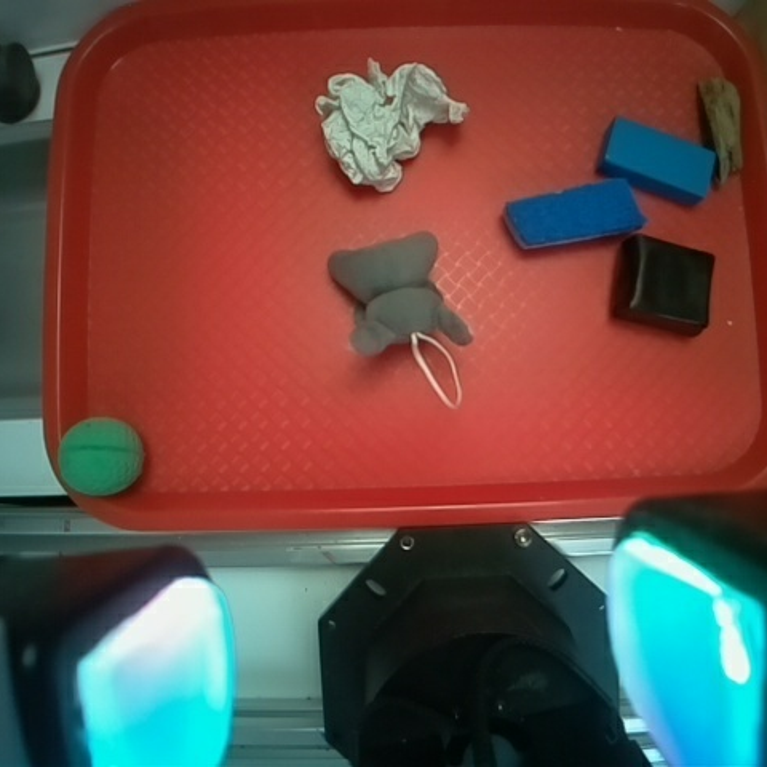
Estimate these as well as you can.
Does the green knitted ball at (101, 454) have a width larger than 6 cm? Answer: no
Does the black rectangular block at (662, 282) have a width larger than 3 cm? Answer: yes
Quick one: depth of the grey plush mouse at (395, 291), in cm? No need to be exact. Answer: Its depth is about 25 cm.
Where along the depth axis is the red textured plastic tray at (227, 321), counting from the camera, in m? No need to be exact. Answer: Roughly 0.28 m from the viewpoint.
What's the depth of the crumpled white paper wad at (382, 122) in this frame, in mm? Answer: It's about 275 mm away.
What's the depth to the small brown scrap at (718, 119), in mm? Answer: I'd say 278 mm.
